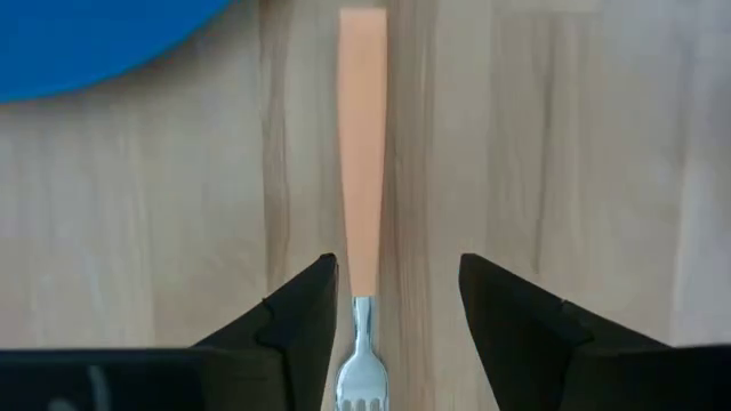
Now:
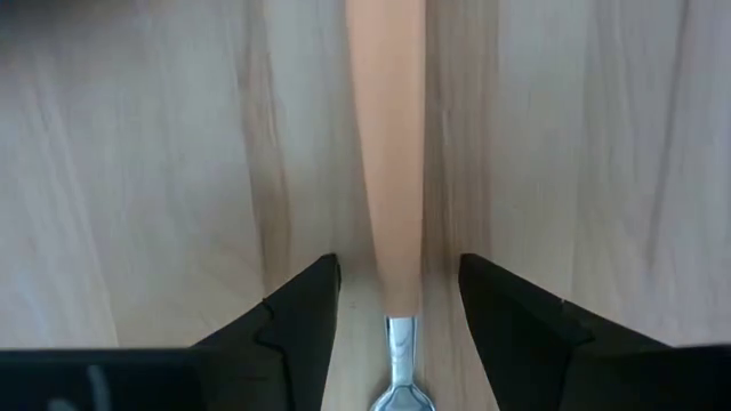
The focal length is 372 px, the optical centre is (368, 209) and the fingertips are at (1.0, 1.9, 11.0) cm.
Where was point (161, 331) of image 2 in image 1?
[187, 310]
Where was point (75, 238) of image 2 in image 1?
[135, 235]
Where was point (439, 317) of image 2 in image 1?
[389, 297]
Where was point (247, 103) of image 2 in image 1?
[267, 147]
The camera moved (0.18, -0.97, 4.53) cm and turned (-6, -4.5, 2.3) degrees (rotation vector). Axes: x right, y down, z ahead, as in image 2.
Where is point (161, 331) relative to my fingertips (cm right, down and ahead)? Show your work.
Match in image 1: (187, 310)
Lens distortion: small
With the camera's turn undone = (187, 310) rotated by (6, 4.5, -2.3) degrees = (229, 273)
Parallax in x = 229 - 161 = 68 px
Pixels from centre = 229 - 368 = -139 px
Depth = (focal length * move right - pixels from centre * move ahead) / parallax = (372 * 0.18 - (-139) * 4.53) / 68 = (66.96 - (-629.67)) / 68 = 696.63 / 68 = 10.2 cm
Right of the camera = (x - centre x) * depth / focal length = (161 - 368) * 10.2 / 372 = -5.7 cm
Down from the camera = (y - centre y) * depth / focal length = (331 - 209) * 10.2 / 372 = 3.3 cm
Offset = (right, down, depth) - fingertips = (-5.7, 3.3, 10.2) - (1.0, 1.9, 11.0) = (-6.7, 1.4, -0.8) cm
Would closing now pinch that exact spot? no
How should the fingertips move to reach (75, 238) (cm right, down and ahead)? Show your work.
Match in image 1: (135, 235)
Lens distortion: small
With the camera's turn undone = (135, 235) rotated by (6, 4.5, -2.3) degrees = (175, 204)
Parallax in x = 175 - 75 = 100 px
Pixels from centre = 175 - 368 = -193 px
Depth = (focal length * move right - pixels from centre * move ahead) / parallax = (372 * 0.18 - (-193) * 4.53) / 100 = (66.96 - (-874.29)) / 100 = 941.25 / 100 = 9.4 cm
Right of the camera = (x - centre x) * depth / focal length = (75 - 368) * 9.4 / 372 = -7.4 cm
Down from the camera = (y - centre y) * depth / focal length = (238 - 209) * 9.4 / 372 = 0.7 cm
Offset = (right, down, depth) - fingertips = (-7.4, 0.7, 9.4) - (1.0, 1.9, 11.0) = (-8.4, -1.2, -1.6) cm
Would closing now pinch that exact spot? no
